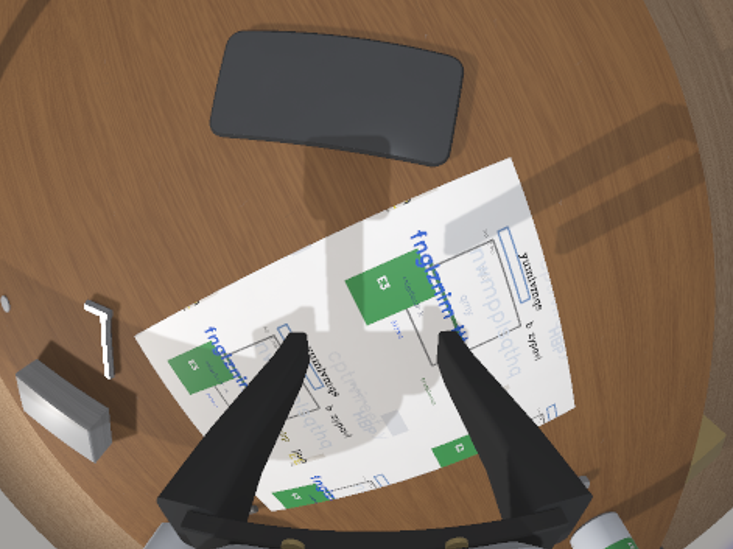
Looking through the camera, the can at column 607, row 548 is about 24.0 cm away.
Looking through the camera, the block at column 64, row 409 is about 21.1 cm away.
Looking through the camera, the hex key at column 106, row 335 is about 21.7 cm away.
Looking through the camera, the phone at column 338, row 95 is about 17.4 cm away.
